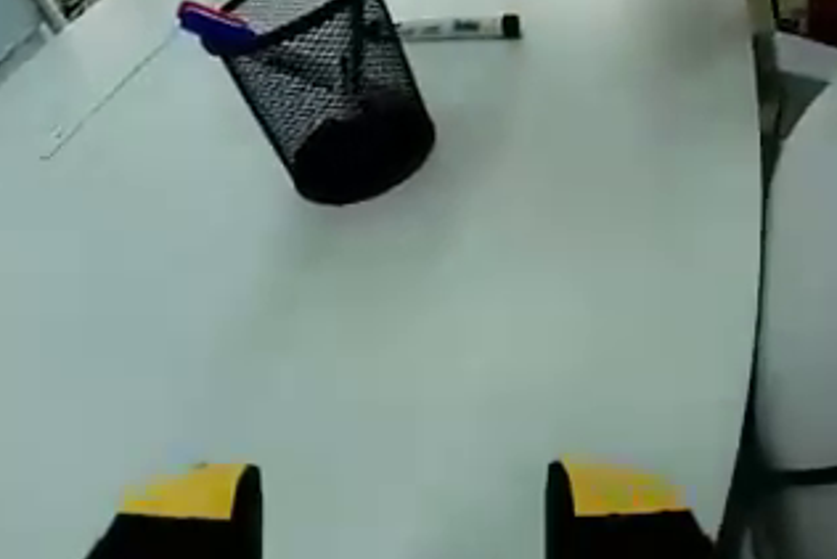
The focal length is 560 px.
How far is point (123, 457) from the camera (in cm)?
20.6
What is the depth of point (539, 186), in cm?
24.2
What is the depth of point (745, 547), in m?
0.12
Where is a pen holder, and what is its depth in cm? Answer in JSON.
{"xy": [321, 75], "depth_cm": 23.0}
